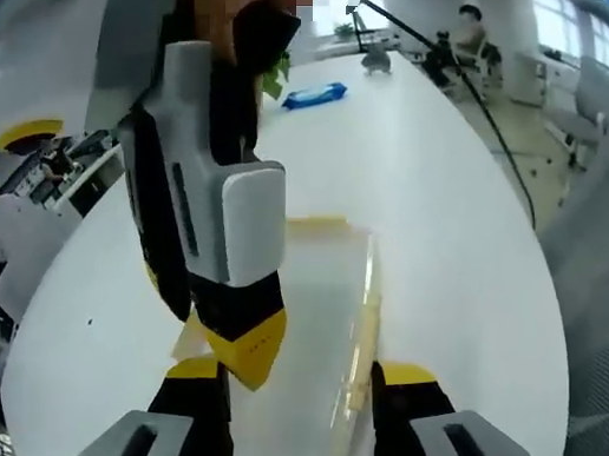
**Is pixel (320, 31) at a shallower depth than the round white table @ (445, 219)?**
No.

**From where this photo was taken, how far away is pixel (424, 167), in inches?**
12.1 in.

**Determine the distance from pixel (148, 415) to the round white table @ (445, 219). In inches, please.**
11.0 in.

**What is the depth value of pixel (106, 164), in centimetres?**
221.9 cm.

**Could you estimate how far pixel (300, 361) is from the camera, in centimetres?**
17.6 cm.

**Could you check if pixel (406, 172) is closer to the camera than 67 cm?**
Yes.

